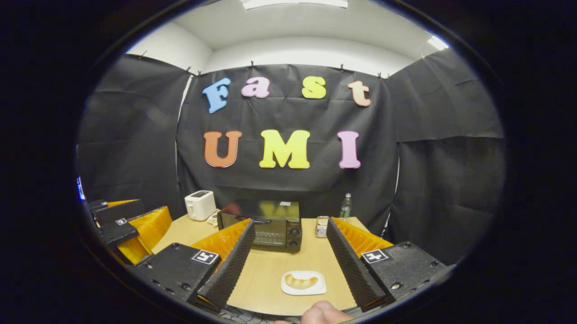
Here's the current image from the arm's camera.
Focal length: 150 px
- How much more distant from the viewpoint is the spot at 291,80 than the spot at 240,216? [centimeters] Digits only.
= 54.2
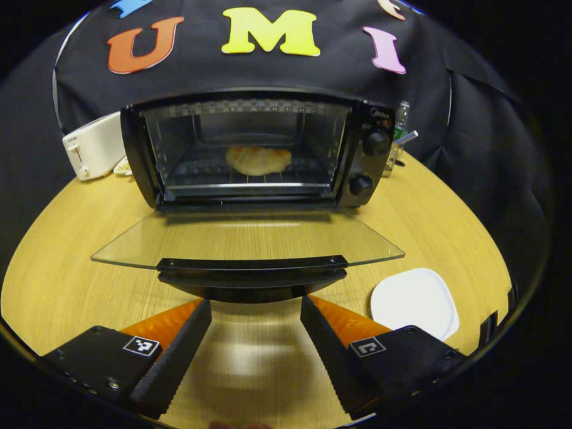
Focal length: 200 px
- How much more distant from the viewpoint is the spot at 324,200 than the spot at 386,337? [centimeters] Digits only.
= 19.7
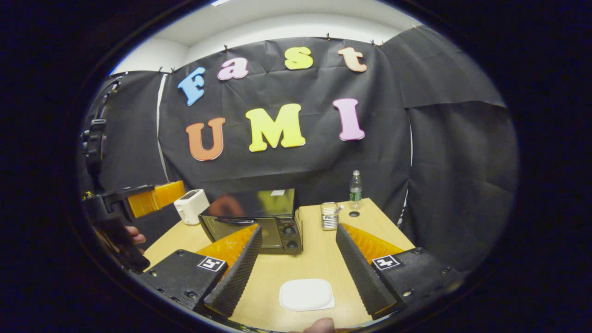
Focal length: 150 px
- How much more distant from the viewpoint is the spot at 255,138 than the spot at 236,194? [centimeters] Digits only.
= 28.8
